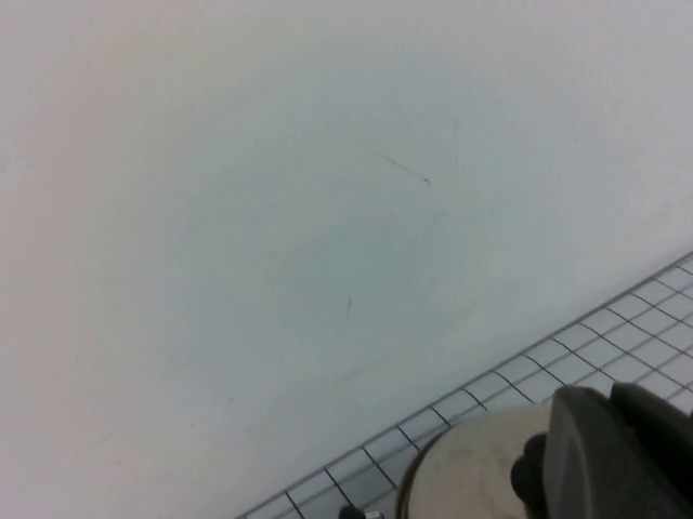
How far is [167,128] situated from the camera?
43.5cm

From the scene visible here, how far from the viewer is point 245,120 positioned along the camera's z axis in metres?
0.462

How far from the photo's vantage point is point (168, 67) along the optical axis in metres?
0.417

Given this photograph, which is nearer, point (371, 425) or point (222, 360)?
point (222, 360)

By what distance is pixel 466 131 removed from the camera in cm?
57.7

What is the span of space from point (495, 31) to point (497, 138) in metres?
0.099

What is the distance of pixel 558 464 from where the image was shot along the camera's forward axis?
0.107 meters

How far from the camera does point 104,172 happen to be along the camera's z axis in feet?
1.397

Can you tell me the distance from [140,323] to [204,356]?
68mm

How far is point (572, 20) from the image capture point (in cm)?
57.9

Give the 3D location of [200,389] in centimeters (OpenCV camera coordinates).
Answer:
(-12.1, 10.4, 56.1)

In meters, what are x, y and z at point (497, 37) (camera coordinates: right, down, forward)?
(0.128, -0.192, 0.544)

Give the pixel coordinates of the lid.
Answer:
[467,469]

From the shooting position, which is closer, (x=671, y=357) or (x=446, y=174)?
(x=446, y=174)

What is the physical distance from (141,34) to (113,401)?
0.283 meters

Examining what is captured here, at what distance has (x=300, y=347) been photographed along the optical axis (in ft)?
1.967

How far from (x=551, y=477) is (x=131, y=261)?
0.404 m
